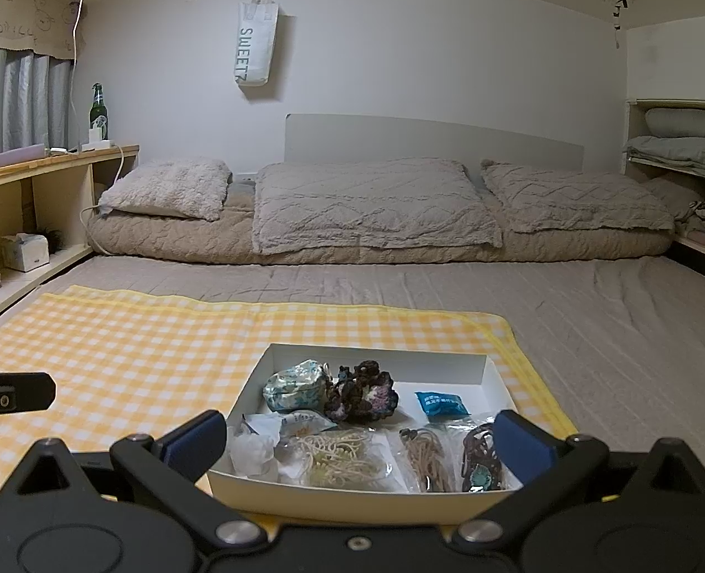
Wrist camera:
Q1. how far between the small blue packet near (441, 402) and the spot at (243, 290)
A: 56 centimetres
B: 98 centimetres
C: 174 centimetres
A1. A

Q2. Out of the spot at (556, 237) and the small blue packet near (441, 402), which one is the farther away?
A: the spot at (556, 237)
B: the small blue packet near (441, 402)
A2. A

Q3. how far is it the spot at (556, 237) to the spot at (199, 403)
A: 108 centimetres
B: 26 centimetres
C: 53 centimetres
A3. A

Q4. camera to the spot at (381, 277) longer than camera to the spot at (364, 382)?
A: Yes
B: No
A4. A

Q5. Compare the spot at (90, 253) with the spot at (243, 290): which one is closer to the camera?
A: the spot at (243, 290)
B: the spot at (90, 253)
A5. A

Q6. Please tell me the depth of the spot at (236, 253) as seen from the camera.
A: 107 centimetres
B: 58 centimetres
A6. A

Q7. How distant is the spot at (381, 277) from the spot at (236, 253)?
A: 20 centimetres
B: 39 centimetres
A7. B

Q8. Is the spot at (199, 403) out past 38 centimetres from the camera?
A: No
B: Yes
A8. B

